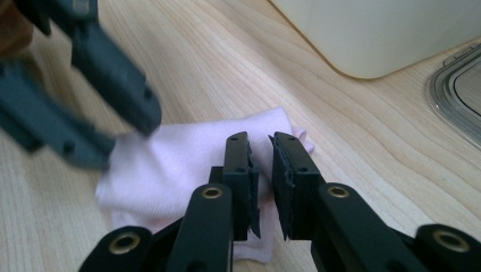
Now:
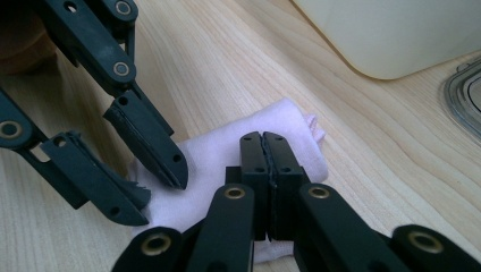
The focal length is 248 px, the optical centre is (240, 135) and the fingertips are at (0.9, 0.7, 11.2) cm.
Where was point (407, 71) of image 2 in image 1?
[392, 69]
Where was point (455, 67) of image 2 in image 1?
[442, 61]
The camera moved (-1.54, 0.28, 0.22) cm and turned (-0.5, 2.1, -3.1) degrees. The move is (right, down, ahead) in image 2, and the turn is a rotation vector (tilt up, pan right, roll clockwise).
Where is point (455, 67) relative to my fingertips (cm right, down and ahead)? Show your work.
In image 1: (442, 61)
Lens distortion: small
With the camera's turn undone = (442, 61) rotated by (0.5, -2.1, 3.1) degrees = (431, 71)
Disparity in x = 431 − 455 = -24 px
Pixels from centre = 431 − 240 = 191 px
Depth = (focal length × move right − pixels from centre × move ahead) / disparity = (248 × (-1.54) − 191 × 0.22) / (-24) = (-381.92 − 42.02) / (-24) = -423.94 / (-24) = 17.7 cm
Right of the camera ≈ 15.6 cm
Down from the camera ≈ -5.0 cm
Offset = (right, down, depth) − fingertips = (15.6, -5.0, 17.7) − (0.9, 0.7, 11.2) = (14.7, -5.7, 6.5) cm
Would the fingertips close on that exact spot? no
